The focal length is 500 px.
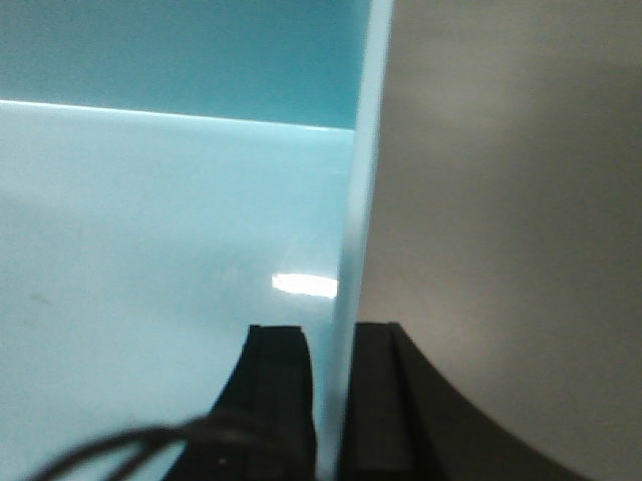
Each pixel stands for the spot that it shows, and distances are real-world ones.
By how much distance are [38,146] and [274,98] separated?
4.42 inches

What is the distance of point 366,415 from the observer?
8.4 centimetres

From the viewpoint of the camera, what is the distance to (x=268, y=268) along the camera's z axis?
213 millimetres

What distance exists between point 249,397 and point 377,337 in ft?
0.102

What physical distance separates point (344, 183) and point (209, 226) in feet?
0.203

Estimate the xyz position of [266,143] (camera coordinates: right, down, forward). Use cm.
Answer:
(-2.4, -3.5, 21.7)

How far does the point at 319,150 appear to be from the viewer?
8.53 inches

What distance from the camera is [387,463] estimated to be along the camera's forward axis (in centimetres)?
7.5

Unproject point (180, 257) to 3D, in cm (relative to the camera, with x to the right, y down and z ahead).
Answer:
(-6.1, 1.4, 21.7)

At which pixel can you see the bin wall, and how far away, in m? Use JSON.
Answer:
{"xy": [360, 180], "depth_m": 0.107}

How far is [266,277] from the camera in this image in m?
0.213

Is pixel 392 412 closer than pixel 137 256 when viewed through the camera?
Yes

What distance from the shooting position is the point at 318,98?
0.191 m

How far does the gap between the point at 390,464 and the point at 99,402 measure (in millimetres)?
168

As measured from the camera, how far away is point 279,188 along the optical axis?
21.7 centimetres

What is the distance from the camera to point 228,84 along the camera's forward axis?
19.1 cm

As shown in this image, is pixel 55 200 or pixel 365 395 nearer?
pixel 365 395
